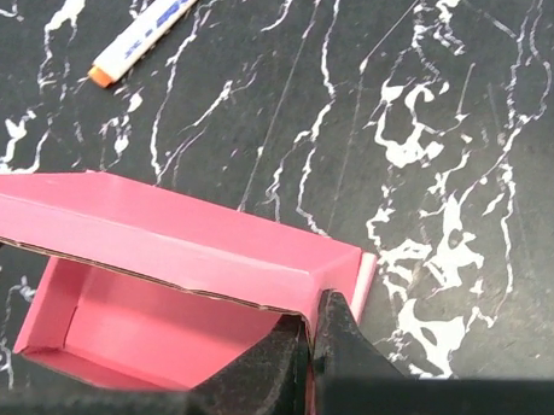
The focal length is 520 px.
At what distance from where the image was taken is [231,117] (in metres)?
0.256

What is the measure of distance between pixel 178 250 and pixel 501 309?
0.139 meters

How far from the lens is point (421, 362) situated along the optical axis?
0.678ft

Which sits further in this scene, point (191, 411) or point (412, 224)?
point (412, 224)

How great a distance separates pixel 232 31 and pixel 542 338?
202 mm

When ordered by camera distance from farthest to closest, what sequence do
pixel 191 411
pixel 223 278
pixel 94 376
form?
pixel 94 376 > pixel 223 278 > pixel 191 411

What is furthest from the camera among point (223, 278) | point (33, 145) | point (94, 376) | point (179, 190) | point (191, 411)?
point (33, 145)

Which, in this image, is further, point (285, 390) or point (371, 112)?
point (371, 112)

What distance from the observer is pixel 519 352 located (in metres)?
0.199

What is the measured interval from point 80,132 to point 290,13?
0.387 ft

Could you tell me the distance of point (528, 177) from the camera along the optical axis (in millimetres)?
217

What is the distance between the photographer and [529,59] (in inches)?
9.10

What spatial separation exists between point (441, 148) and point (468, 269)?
56 mm

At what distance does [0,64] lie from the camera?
29.2 centimetres

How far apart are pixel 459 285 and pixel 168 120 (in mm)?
156

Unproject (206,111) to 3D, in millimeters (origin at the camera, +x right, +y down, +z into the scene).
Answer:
(-32, -45, 260)

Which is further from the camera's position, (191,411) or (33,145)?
(33,145)

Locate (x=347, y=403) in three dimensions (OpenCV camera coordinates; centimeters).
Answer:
(0.4, 1.2, 3.2)

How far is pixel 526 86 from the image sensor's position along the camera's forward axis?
22.8cm

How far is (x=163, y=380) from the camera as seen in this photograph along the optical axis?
0.226 meters

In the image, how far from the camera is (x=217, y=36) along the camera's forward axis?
26.9 centimetres

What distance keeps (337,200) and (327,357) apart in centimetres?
14.6

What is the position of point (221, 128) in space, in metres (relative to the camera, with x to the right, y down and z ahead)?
(-0.025, -0.037, 0.255)
